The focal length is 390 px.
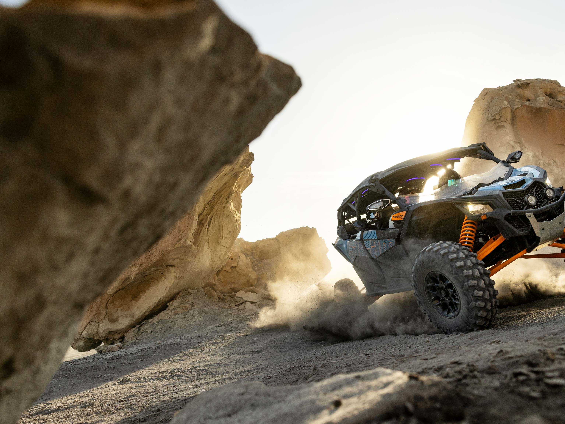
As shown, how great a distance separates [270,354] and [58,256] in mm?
4614

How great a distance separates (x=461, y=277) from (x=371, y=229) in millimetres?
1762

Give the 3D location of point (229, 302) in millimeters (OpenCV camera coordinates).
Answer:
(-1452, 2505, 10892)

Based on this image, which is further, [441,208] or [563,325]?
[441,208]

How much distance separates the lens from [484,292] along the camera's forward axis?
133 inches

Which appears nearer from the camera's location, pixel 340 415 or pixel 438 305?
pixel 340 415

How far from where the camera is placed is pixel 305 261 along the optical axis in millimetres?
13787

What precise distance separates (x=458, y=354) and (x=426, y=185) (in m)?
3.25

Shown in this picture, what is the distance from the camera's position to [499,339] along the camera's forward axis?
258 centimetres

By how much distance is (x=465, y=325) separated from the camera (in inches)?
137

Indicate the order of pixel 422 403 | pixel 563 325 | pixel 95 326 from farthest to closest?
pixel 95 326 → pixel 563 325 → pixel 422 403

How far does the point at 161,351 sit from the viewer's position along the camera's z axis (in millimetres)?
7116

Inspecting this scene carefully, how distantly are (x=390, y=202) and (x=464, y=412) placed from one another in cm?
388

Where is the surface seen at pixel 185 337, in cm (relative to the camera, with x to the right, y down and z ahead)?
(-204, 267, 843)

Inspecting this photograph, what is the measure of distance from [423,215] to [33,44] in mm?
4216

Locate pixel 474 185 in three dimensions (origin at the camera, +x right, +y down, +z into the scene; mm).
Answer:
(2086, -287, 4127)

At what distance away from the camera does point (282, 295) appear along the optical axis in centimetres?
1136

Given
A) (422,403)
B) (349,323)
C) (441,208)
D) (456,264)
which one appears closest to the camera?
(422,403)

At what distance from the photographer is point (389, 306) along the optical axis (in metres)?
5.36

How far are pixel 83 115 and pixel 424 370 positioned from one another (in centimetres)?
191

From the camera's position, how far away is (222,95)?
47.8 inches

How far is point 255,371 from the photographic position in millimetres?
4131

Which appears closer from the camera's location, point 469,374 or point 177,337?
point 469,374
